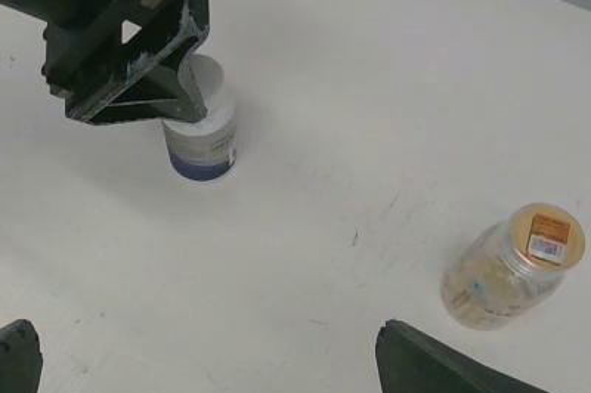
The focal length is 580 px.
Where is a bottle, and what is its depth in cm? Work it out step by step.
Location: (516, 263)
Edge pixels: (481, 234), (544, 297)
Span in the image = √((544 − 481)² + (297 − 234)²) = 89 px
Physical span ≈ 4.8 cm
Distance = focal length × physical span / span in the image = 580 × 4.8 / 89 = 31.3 cm
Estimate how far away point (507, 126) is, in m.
0.43
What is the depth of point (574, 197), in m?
0.41
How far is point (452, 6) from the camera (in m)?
0.48
